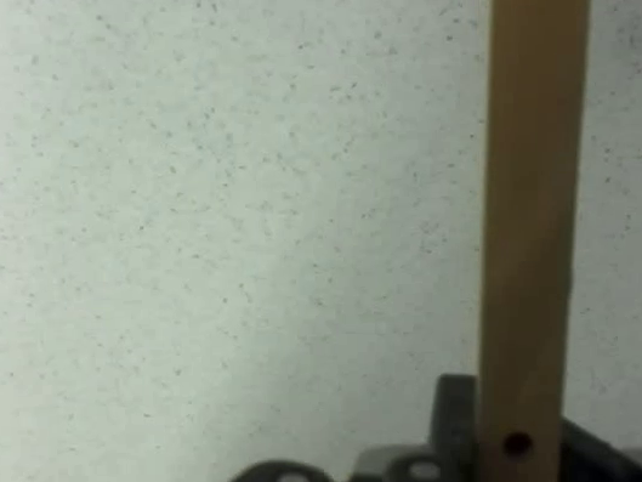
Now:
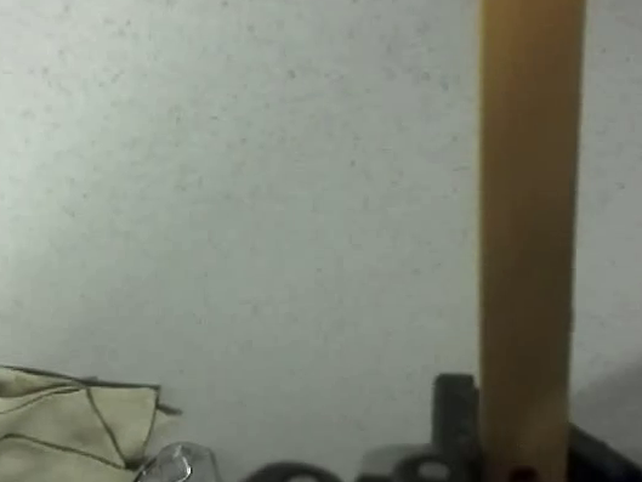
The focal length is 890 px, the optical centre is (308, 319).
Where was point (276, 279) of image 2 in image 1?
hidden
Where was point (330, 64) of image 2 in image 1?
hidden
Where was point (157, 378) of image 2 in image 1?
hidden
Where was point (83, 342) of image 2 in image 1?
[343, 442]
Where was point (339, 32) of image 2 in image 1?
hidden
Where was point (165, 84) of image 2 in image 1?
[397, 140]
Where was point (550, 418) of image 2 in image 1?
on the gripper
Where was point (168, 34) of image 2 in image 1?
[394, 86]
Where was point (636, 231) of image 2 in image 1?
out of view
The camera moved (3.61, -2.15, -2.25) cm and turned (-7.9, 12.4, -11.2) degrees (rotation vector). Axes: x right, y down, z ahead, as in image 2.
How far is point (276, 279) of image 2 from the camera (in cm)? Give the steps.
Match in image 1: hidden, so can't triangulate
Estimated depth: about 46.3 cm
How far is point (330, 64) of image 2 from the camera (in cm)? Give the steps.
Match in image 1: hidden, so can't triangulate
Estimated depth: about 34.9 cm
